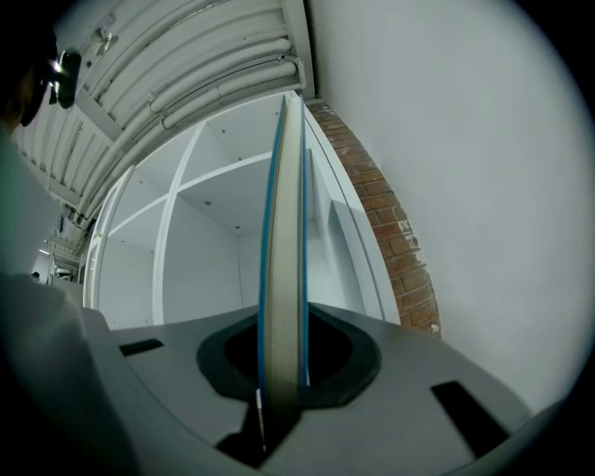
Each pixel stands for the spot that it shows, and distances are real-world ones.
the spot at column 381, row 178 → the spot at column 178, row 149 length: 813 millimeters.
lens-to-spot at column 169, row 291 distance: 163 millimeters.
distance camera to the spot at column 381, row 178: 507 millimeters.
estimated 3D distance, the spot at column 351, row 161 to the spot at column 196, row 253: 653 millimeters.
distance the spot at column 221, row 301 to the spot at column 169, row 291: 140 millimeters.
